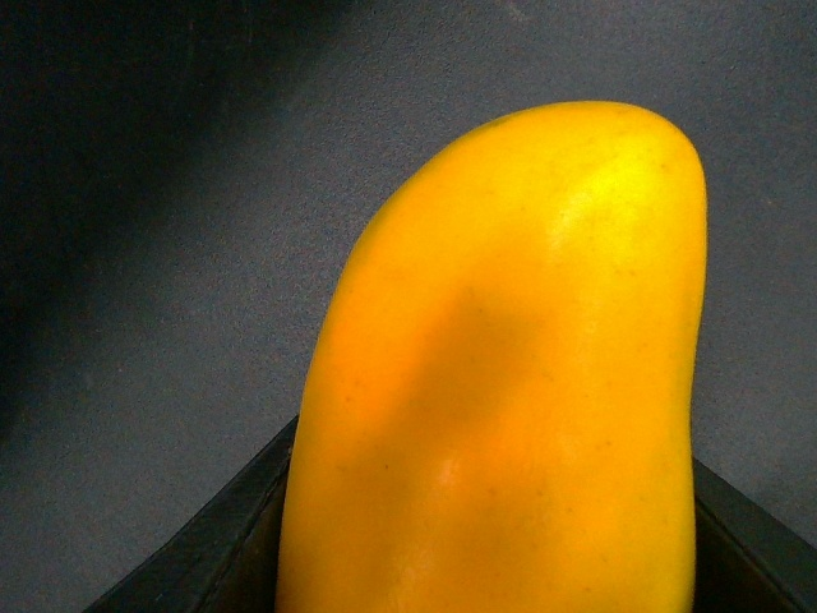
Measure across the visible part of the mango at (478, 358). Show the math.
True size ≈ 5.2 cm
Edges: (315, 352), (694, 367)
Size in pixels = √((694 − 315)² + (367 − 352)²) = 379 px
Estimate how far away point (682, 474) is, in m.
0.065
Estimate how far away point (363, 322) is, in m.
0.068
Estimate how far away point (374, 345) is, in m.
0.066
